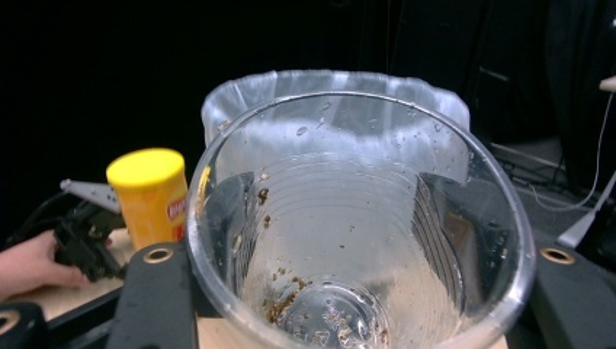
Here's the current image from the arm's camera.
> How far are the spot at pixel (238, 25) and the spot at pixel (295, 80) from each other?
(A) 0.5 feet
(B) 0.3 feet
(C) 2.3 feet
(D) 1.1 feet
(C)
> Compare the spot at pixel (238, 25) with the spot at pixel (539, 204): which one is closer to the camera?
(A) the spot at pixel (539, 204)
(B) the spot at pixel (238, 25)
(B)
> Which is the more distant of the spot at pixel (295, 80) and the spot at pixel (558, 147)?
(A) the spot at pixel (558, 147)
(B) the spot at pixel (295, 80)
(A)
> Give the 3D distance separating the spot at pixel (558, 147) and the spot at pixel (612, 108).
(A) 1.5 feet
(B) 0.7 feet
(A)
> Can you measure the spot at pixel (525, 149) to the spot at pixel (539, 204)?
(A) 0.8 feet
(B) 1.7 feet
(B)
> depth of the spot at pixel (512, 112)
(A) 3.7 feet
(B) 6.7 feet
(B)
